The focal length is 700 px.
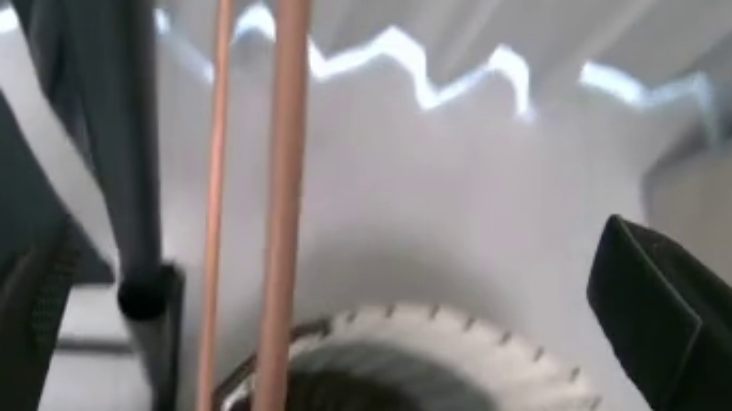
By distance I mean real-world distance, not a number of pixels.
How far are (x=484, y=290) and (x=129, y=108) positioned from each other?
1.049 meters

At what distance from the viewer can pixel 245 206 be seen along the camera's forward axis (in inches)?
45.31

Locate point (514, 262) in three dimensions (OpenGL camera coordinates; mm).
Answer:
(259, -102, -1259)

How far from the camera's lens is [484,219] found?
50.01 inches

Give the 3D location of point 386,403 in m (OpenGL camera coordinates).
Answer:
(0.026, -0.276, -0.954)

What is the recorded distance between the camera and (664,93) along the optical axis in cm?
144.7

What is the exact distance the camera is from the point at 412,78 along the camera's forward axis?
1320 mm

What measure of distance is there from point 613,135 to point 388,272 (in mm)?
540

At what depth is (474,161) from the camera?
4.289 feet

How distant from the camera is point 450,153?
1303mm

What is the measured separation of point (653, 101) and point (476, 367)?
2.790ft

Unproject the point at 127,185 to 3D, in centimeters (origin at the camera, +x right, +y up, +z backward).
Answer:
(-10.2, 0.9, -28.7)

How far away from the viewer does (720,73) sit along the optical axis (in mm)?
1388

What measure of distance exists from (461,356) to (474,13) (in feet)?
2.047

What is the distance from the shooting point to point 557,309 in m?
1.249

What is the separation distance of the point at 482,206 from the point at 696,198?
0.348 m

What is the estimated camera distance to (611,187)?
1.364 m

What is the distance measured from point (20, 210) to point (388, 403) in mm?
619
